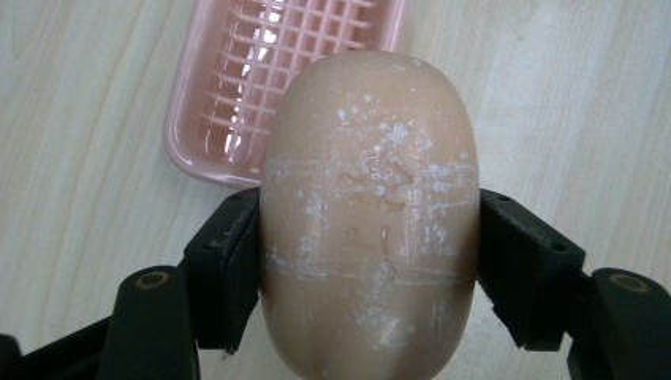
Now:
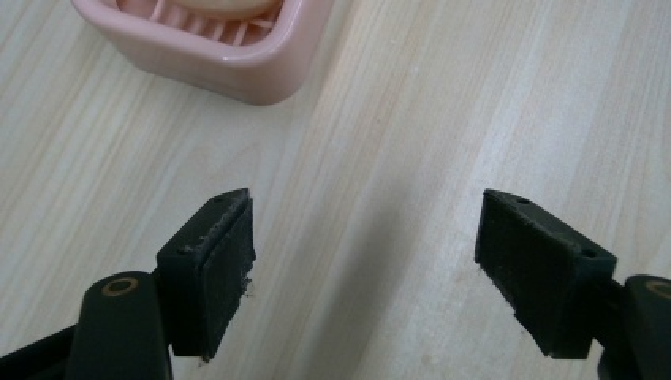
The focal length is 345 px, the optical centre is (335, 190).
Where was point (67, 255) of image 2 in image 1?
hidden
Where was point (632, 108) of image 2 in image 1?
[658, 182]
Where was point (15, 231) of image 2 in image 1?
hidden
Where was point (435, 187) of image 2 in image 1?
hidden
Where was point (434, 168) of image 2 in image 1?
hidden
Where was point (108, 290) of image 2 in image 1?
on the gripper
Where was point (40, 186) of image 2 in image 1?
hidden
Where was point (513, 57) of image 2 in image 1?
[551, 146]
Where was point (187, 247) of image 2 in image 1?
on the gripper
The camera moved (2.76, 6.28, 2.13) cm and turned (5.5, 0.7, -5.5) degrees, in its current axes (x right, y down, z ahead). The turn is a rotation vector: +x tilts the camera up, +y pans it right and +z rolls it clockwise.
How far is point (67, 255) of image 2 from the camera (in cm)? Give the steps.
Match in image 1: hidden, so can't triangulate
Depth by eye ≈ 14.1 cm
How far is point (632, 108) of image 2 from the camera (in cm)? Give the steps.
Match in image 1: (658, 182)
Lens distortion: small
Corrected for the turn = (658, 182) rotated by (-5.5, -0.7, 5.5) degrees = (650, 246)
Disparity in y = 246 − 108 = 138 px
Pixels from centre = 246 − 190 = 56 px
Depth = (focal length × move down − pixels from centre × move ahead) / disparity = (345 × 6.28 − 56 × 2.13) / 138 = (2166.6 − 119.28) / 138 = 2047.32 / 138 = 14.8 cm
